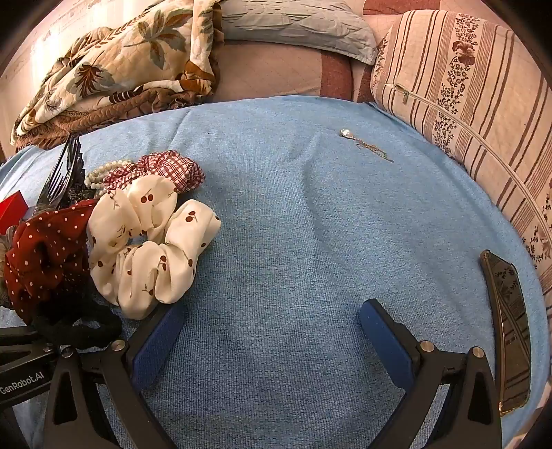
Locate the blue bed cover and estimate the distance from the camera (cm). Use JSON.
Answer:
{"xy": [293, 225], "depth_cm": 14.7}

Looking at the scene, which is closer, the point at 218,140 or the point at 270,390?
the point at 270,390

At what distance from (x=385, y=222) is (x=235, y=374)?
0.495ft

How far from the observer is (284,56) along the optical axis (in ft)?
1.147

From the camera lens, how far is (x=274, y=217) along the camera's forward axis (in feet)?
0.497

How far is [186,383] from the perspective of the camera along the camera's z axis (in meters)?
0.078

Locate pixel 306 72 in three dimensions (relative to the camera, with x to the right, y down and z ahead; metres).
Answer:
(0.081, -0.392, 0.384)

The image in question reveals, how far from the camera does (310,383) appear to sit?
8.2 centimetres

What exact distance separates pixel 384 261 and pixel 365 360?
2.68 inches

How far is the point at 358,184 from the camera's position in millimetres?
186

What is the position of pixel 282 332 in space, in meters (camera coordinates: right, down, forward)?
(0.005, 0.047, 0.099)

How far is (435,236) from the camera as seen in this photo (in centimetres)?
14.7

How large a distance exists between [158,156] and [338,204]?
15.8cm

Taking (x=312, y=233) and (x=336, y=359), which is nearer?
(x=336, y=359)

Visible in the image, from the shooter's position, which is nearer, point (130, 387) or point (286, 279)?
point (130, 387)

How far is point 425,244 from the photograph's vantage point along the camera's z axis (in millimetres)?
141

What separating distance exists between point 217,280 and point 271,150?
0.158m

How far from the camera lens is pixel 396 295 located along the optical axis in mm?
113
